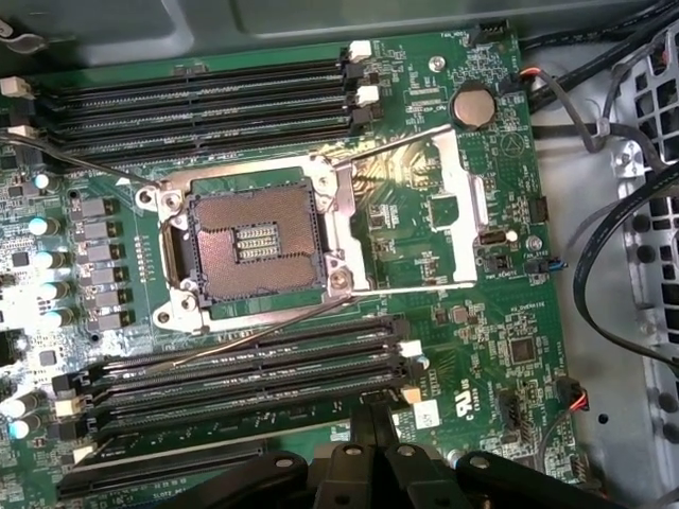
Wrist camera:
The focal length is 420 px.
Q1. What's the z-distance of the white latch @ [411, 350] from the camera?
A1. 7.4 in

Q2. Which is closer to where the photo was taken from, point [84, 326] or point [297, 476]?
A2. point [297, 476]

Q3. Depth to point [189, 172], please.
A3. 7.7 in

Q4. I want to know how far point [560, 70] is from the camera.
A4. 9.1 in

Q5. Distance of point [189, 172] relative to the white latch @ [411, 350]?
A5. 5.2 in

